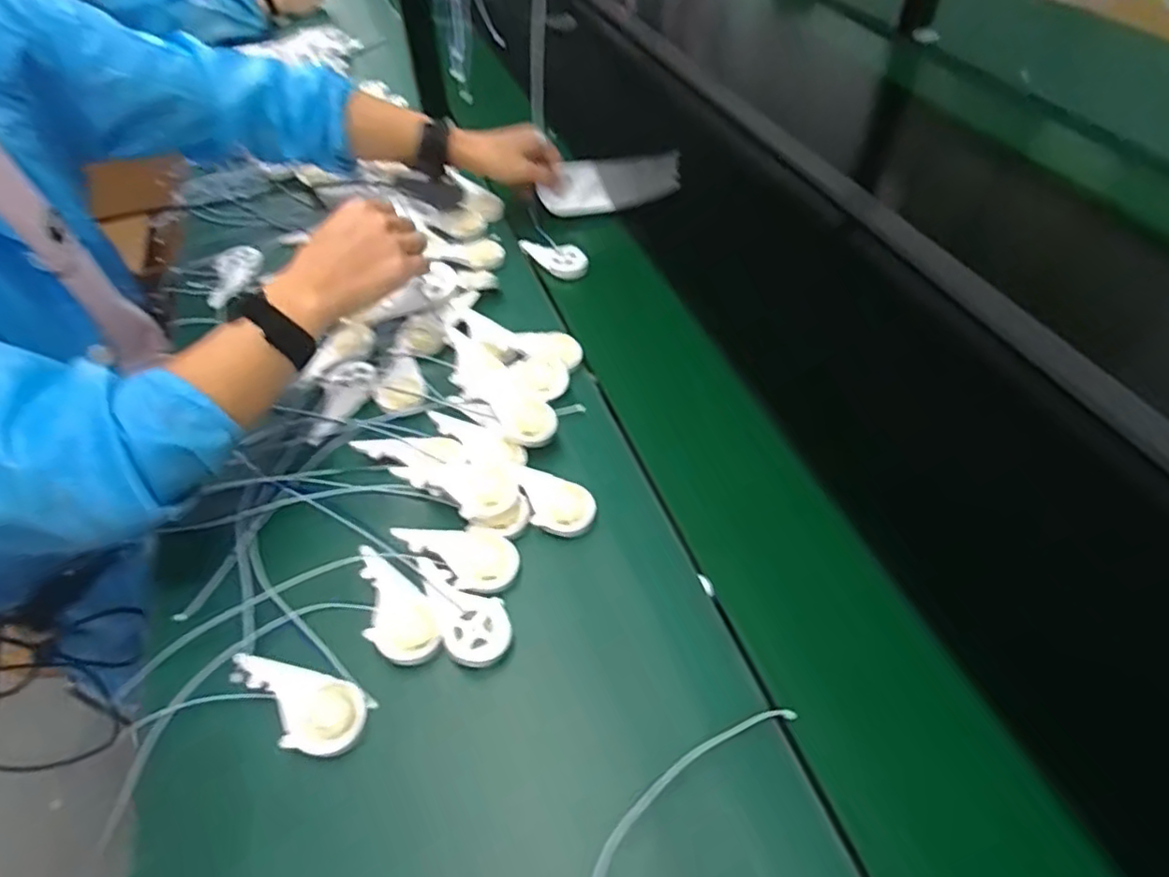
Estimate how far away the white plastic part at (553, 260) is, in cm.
75.8
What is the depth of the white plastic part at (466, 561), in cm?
48.9
